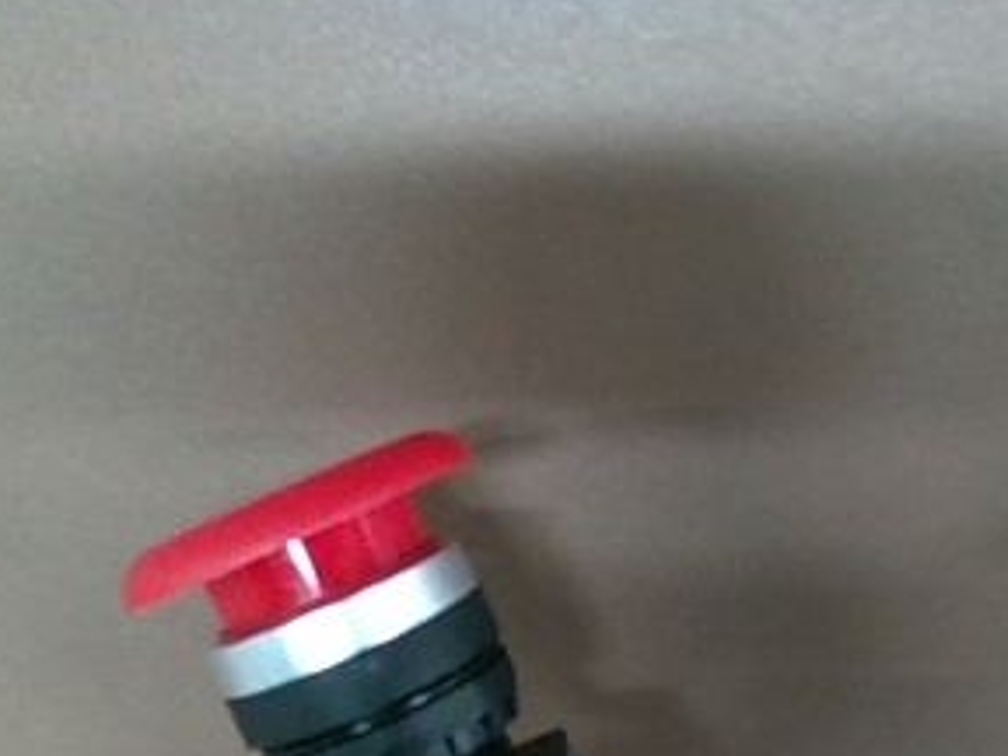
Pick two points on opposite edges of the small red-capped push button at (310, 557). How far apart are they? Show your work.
Actual size ≈ 1.2 cm
Opposite edges: (281, 491), (331, 603)
Apparent size = √((331 - 281)² + (603 - 491)²) = 123 px
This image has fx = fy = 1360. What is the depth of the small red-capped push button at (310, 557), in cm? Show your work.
Distance = focal length × actual size / apparent size = 1360 × 1.2 / 123 = 13.3 cm
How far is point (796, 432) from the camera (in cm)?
16.3
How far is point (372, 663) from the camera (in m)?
0.136
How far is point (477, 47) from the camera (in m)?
0.151
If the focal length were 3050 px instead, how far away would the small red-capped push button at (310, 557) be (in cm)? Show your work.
Distance = focal length × actual size / apparent size = 3050 × 1.2 / 123 = 29.8 cm
